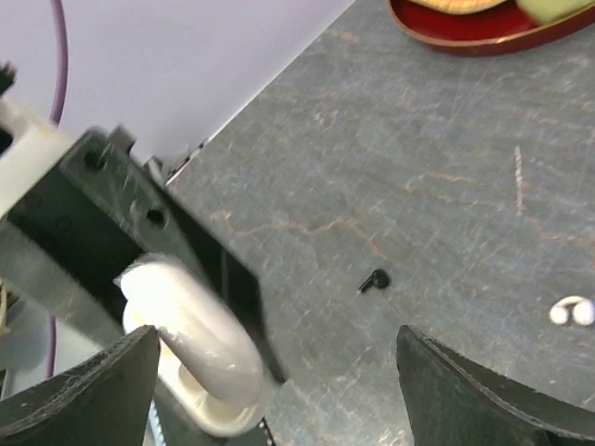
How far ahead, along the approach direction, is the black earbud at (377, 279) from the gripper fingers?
18.8 cm.

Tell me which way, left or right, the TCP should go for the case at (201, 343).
Left.

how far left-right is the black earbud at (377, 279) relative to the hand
Right 8.8 cm.

